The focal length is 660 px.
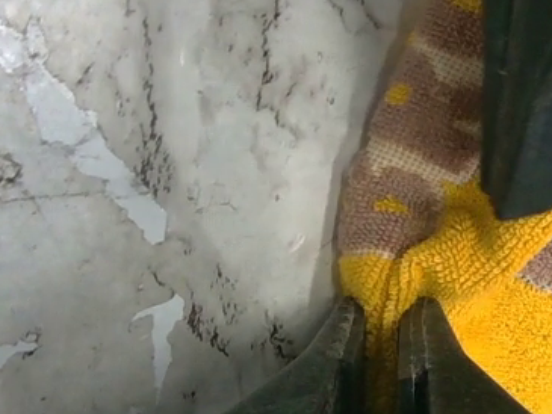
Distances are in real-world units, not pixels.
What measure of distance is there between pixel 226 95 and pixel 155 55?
15 millimetres

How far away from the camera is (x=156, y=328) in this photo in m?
0.13

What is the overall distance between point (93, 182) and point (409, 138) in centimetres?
6.5

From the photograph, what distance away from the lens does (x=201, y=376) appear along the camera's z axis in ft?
0.45

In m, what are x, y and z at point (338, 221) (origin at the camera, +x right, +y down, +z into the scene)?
(0.014, 0.003, 0.146)

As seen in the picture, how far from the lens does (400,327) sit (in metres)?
0.13

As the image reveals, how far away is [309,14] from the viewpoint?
13.9 centimetres

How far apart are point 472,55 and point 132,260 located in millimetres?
85

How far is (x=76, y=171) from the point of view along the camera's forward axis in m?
0.12

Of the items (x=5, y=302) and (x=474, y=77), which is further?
(x=474, y=77)

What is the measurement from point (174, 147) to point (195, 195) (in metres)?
0.01

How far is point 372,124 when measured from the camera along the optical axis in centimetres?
14.6

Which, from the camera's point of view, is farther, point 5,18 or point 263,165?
point 263,165

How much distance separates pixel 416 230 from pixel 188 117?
0.177 ft

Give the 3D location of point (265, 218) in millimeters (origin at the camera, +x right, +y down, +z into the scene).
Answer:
(-2, 2, 140)

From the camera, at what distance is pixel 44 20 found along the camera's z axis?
0.385ft

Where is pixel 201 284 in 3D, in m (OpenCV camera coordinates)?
(-0.014, 0.015, 0.135)

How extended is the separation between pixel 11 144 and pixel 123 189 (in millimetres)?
19

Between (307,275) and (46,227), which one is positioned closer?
(46,227)

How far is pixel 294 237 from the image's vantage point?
0.14 meters

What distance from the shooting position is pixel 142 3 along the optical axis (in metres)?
0.12
